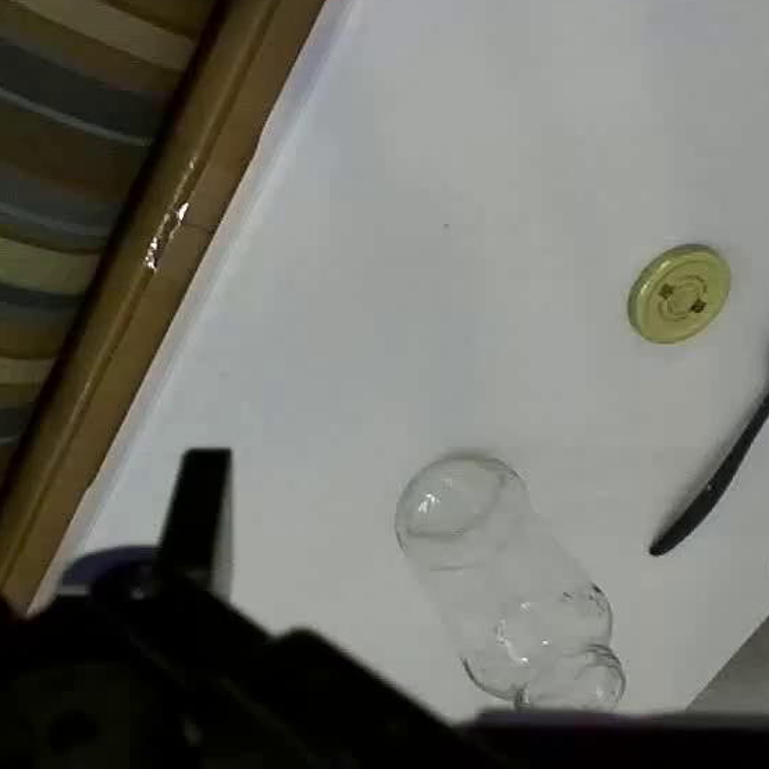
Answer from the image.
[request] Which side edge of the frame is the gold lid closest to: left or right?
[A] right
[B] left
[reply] [A] right
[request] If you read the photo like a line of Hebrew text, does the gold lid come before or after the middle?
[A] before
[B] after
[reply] [A] before
